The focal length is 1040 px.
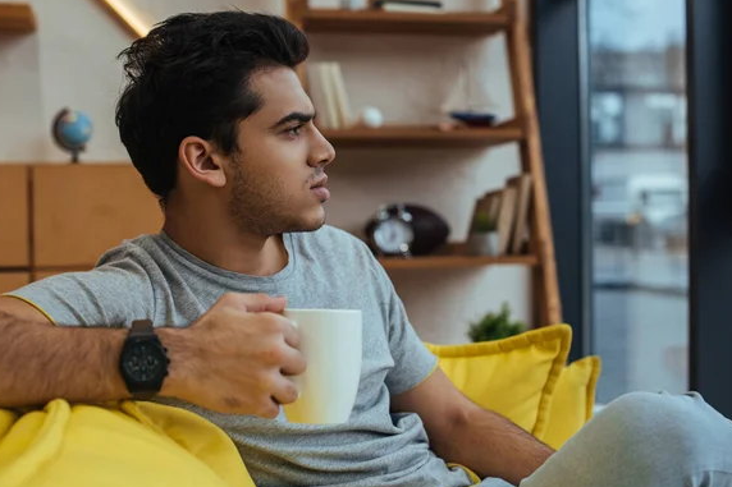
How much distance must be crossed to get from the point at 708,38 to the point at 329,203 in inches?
59.4

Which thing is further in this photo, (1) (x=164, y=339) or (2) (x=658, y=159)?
(2) (x=658, y=159)

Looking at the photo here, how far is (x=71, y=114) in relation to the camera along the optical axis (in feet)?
11.8

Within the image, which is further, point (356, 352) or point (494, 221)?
point (494, 221)

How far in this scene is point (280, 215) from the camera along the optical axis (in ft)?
4.98

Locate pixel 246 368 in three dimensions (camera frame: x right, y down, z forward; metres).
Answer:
(-0.12, 0.13, 1.09)

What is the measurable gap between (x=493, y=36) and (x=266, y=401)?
311cm

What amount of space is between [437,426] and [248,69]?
2.07ft

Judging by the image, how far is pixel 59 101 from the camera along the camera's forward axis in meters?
3.77

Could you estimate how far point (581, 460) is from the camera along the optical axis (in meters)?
1.14

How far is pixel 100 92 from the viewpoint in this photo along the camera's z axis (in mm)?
3793

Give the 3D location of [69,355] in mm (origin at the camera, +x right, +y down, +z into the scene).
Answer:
(-329, 125, 1156)

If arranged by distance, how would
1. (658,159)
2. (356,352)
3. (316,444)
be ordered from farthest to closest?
(658,159)
(316,444)
(356,352)

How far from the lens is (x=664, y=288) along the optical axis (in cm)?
330

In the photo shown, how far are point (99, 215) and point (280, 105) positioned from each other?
6.93 ft

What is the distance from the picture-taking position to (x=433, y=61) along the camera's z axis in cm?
393

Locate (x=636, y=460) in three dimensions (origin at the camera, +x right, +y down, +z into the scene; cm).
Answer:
(29, 23, 111)

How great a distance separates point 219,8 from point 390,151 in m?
0.82

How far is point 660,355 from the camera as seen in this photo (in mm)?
3394

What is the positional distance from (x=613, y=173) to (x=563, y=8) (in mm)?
723

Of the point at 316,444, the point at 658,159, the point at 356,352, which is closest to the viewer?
the point at 356,352

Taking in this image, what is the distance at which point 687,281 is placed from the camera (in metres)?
2.97

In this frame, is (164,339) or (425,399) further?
(425,399)
